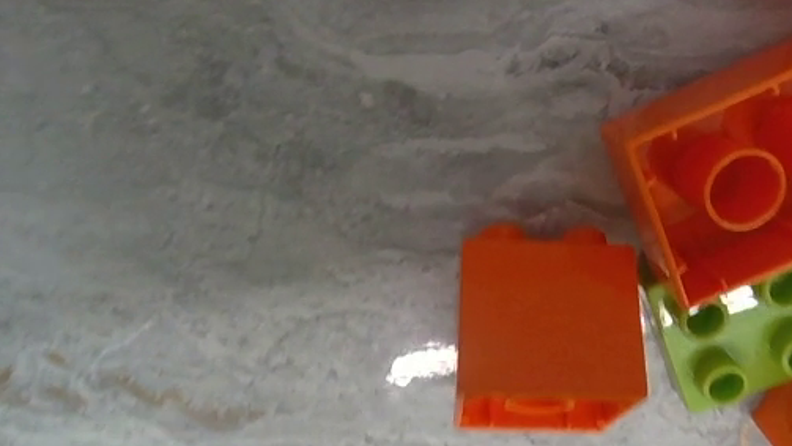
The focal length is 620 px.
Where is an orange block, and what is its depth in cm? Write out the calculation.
Position in the image: (551, 352)
Edges: (458, 326), (641, 331)
Apparent size = √((641 − 458)² + (331 − 326)²) = 183 px
Physical size ≈ 3.1 cm
Distance = focal length × physical size / apparent size = 620 × 3.1 / 183 = 10.5 cm
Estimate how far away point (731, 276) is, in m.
0.103
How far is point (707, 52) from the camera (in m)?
0.111
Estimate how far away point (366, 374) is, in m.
0.135
